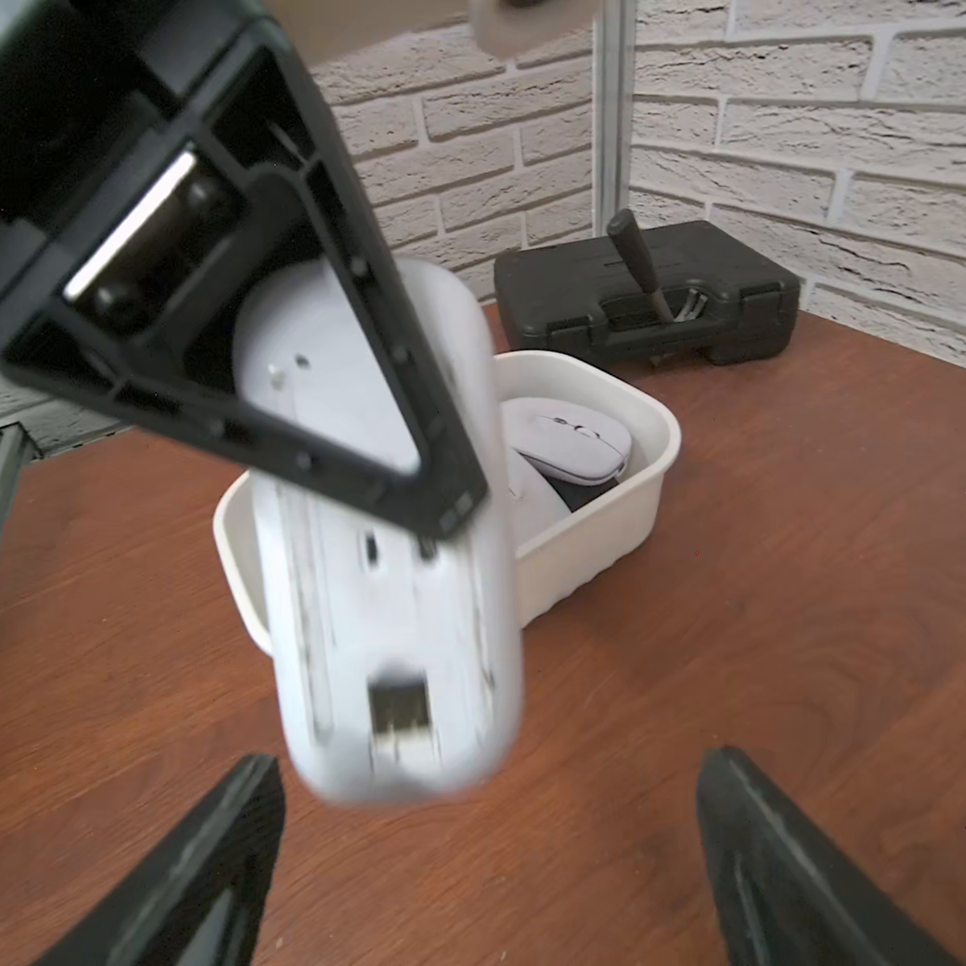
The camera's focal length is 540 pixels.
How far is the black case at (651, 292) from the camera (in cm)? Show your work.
Real span: about 25.8 cm
Edge pixels: (496, 292), (798, 292)
Span in the image = 798 - 496 = 302 px
Distance from the camera = focal length * real span / span in the image = 540 * 25.8 / 302 = 46.1 cm
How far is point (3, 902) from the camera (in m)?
0.235
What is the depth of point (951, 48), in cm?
40.9
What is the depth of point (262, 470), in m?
0.093
